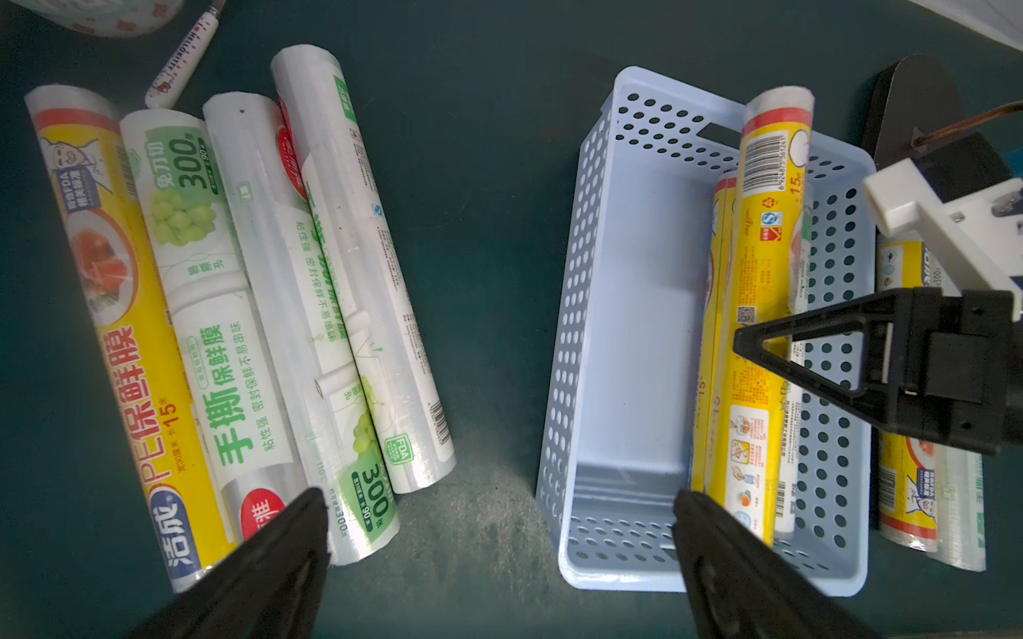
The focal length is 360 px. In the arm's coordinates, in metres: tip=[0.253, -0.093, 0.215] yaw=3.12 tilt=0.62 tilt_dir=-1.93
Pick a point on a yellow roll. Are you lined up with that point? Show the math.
Yellow roll: pixel (779, 112)
Where the gripper would land, going straight down: (450, 407)
Offset right in the picture ≈ 0.210 m
Offset up in the picture ≈ 0.194 m
Picture right, in the arm's axes = (cos(yaw), sin(yaw)) = (cos(3.12), sin(3.12)) = (-1.000, 0.022)
Picture up, in the arm's axes = (-sin(yaw), cos(yaw)) = (-0.022, -1.000)
Move = offset right × picture right + offset up × picture up = 0.210 × (-1.000, 0.022) + 0.194 × (-0.022, -1.000) = (-0.214, -0.189) m
Goal = tip + move = (0.253, -0.093) + (-0.214, -0.189) = (0.039, -0.282) m
Distance to move = √((-0.214)² + (-0.189)²) = 0.286 m
Lined up (within 0.02 m)? 0.286 ≥ 0.02, so no
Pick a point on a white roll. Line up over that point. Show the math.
White roll: pixel (410, 420)
Where the gripper would land, going straight down: (450, 407)
Offset right in the picture ≈ -0.031 m
Offset up in the picture ≈ -0.001 m
Picture right, in the arm's axes = (cos(yaw), sin(yaw)) = (cos(3.12), sin(3.12)) = (-1.000, 0.022)
Picture up, in the arm's axes = (-sin(yaw), cos(yaw)) = (-0.022, -1.000)
Move = offset right × picture right + offset up × picture up = -0.031 × (-1.000, 0.022) + (-0.001) × (-0.022, -1.000) = (0.031, 0.000) m
Goal = tip + move = (0.253, -0.093) + (0.031, 0.000) = (0.284, -0.093) m
Distance to move = √(0.031² + 0.000²) = 0.031 m
Lined up already (within 0.02 m)? 0.031 ≥ 0.02, so no
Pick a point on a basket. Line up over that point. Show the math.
Basket: pixel (616, 456)
Where the gripper would land, going straight down: (450, 407)
Offset right in the picture ≈ 0.148 m
Offset up in the picture ≈ -0.045 m
Picture right, in the arm's axes = (cos(yaw), sin(yaw)) = (cos(3.12), sin(3.12)) = (-1.000, 0.022)
Picture up, in the arm's axes = (-sin(yaw), cos(yaw)) = (-0.022, -1.000)
Move = offset right × picture right + offset up × picture up = 0.148 × (-1.000, 0.022) + (-0.045) × (-0.022, -1.000) = (-0.147, 0.048) m
Goal = tip + move = (0.253, -0.093) + (-0.147, 0.048) = (0.106, -0.045) m
Distance to move = √((-0.147)² + 0.048²) = 0.155 m
Lined up already (within 0.02 m)? 0.155 ≥ 0.02, so no
